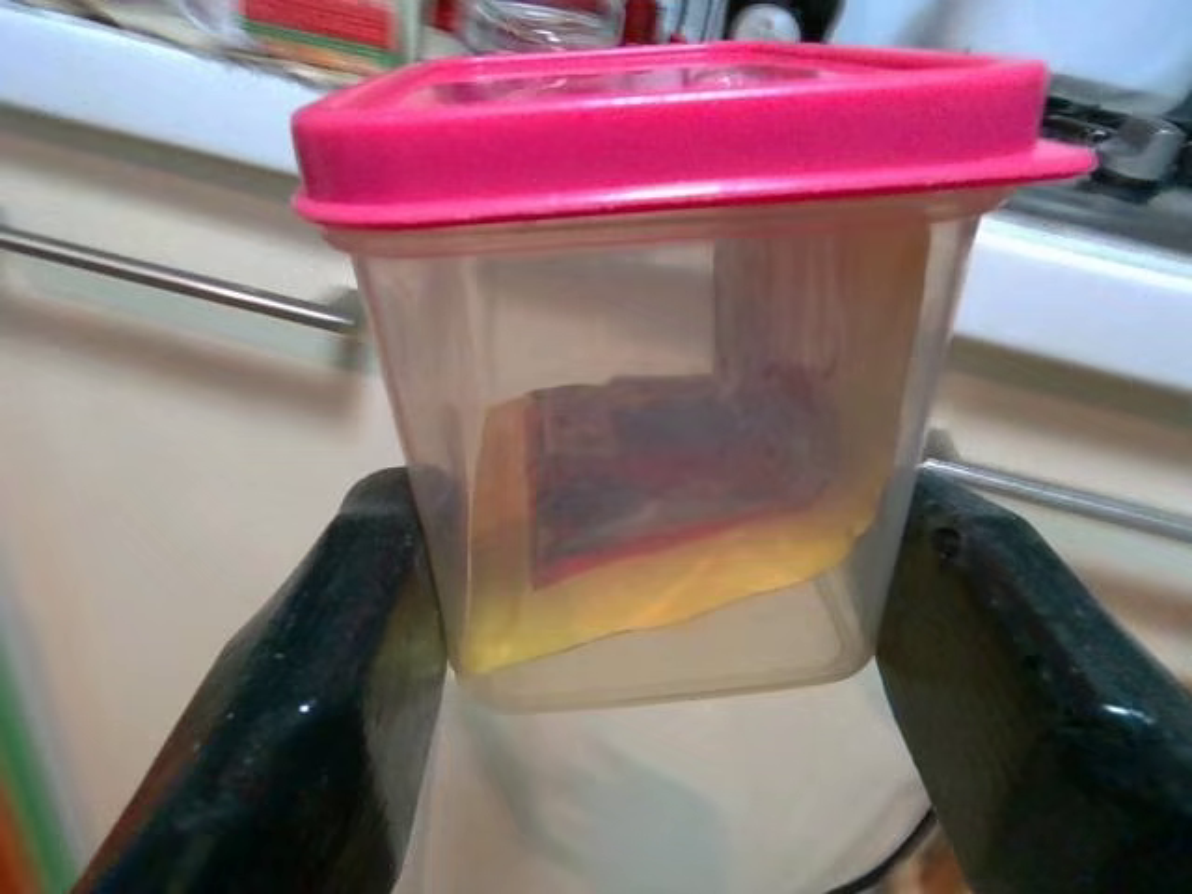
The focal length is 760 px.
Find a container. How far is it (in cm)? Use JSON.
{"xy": [578, 334], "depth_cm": 7.7}
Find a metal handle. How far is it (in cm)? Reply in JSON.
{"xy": [338, 317], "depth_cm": 27.7}
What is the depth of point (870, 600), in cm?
8.4
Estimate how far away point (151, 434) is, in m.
0.33
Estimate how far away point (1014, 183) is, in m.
0.06
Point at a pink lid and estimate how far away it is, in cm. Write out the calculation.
Location: (656, 129)
Endpoints: (299, 153), (1042, 99)
Span in the image = sqrt((1042 - 299)**2 + (153 - 99)**2) = 745 px
Real span ~ 5.9 cm
Depth = focal length * real span / span in the image = 760 * 5.9 / 745 = 6.0 cm
